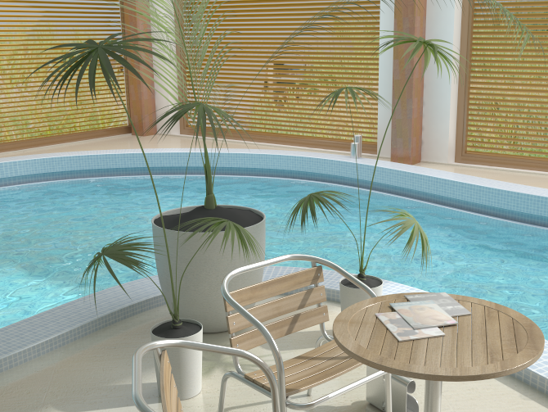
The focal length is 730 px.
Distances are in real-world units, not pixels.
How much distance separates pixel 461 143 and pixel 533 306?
4.55 meters

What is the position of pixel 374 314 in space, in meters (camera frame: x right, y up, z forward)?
(0.36, -0.39, 2.55)

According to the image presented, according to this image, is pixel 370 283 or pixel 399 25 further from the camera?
pixel 399 25

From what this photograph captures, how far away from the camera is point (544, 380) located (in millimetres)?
3413

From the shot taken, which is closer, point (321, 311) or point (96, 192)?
point (321, 311)

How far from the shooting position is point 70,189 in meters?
9.46

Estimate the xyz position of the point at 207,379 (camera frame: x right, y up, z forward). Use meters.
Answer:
(-0.34, -0.87, 3.65)

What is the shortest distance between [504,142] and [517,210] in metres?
9.33

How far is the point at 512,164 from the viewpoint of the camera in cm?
907

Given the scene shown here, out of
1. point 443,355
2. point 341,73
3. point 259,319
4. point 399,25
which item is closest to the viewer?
point 443,355

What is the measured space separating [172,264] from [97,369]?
2.24 ft

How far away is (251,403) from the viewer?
3.40m

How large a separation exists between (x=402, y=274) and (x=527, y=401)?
103 inches

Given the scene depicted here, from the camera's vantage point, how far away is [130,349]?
13.2 ft

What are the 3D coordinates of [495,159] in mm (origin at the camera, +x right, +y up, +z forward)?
(2839, 598, 9210)

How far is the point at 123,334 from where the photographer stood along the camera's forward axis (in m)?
4.23

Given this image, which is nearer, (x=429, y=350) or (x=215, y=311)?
(x=429, y=350)

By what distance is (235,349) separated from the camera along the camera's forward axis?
2.48 metres

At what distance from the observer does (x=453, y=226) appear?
24.3 ft

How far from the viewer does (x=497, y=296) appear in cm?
543

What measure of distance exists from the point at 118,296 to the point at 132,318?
8.3 inches

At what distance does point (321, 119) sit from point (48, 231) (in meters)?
4.91

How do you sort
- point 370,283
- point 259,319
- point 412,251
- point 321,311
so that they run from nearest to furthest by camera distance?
1. point 259,319
2. point 321,311
3. point 370,283
4. point 412,251
